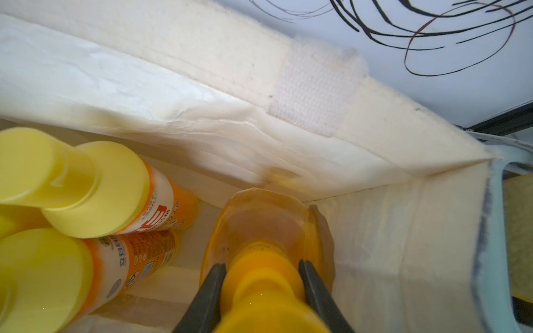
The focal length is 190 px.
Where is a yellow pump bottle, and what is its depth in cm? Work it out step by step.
Position in the image: (98, 193)
Edges: (87, 237), (103, 141)
Span in pixels = √((103 - 87)² + (237 - 141)²) = 97 px
Actual span ≈ 5.0 cm
Depth = focal length × actual span / span in pixels = 190 × 5.0 / 97 = 9.8 cm
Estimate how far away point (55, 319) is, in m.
0.091
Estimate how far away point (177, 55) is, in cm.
8.0
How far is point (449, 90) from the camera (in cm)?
35.1
